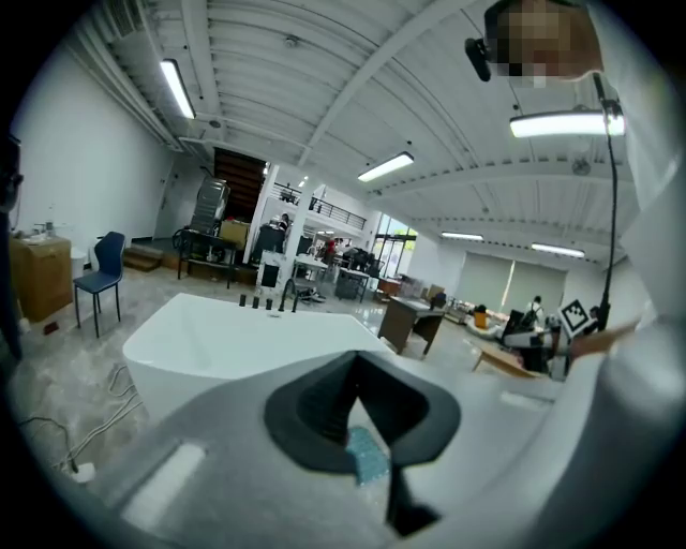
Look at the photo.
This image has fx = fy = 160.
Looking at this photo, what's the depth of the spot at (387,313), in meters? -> Approx. 2.610 meters.
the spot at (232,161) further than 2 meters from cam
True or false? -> True.
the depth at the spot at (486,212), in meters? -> Approx. 3.476 meters.
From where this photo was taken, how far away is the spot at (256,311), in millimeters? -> Approx. 1315 millimeters.
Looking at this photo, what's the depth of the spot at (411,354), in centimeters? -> Approx. 271.1 centimeters.
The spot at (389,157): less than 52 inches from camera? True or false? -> False.
